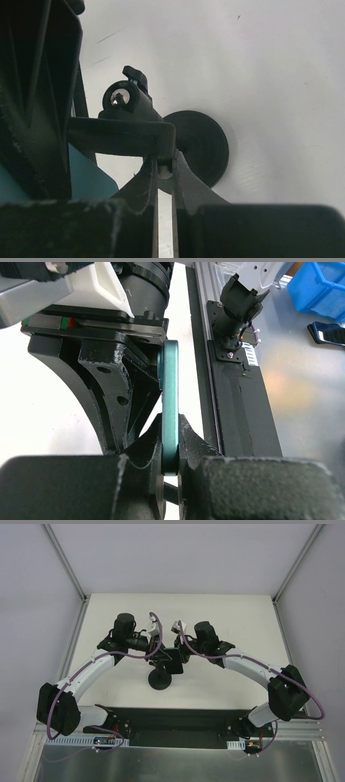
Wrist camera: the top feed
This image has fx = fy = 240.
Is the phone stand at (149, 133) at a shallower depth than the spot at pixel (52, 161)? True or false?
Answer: False
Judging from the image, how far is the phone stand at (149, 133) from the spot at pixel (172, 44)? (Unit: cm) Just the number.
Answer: 26.8
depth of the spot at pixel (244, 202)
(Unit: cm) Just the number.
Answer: 27.6
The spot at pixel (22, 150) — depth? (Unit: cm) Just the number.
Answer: 7.2
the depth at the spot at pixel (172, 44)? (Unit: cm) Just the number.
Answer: 36.8
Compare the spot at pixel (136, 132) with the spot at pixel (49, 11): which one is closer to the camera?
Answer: spot at pixel (49, 11)
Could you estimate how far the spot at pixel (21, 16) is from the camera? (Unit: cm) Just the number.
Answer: 8.0
